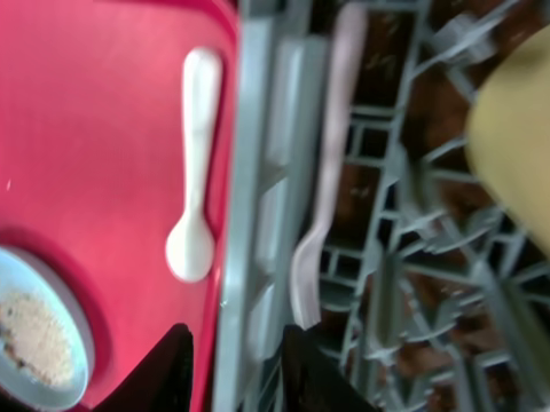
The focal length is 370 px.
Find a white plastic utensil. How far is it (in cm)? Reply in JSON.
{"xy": [189, 245], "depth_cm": 25.8}
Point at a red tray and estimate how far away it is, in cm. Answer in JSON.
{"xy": [49, 73], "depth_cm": 26.9}
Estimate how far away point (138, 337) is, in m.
0.32
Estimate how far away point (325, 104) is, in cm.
17.5
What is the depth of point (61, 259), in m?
0.33
